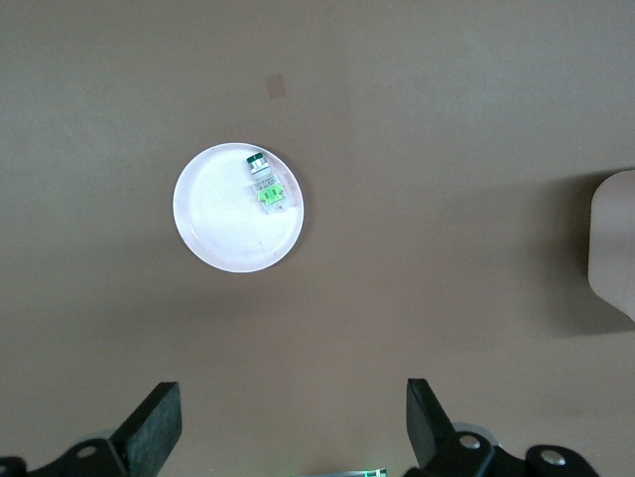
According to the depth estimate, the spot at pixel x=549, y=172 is 55.2cm from the camera.
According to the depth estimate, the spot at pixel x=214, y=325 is 60.2cm from the camera.
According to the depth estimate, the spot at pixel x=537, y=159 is 54.7cm from the camera.
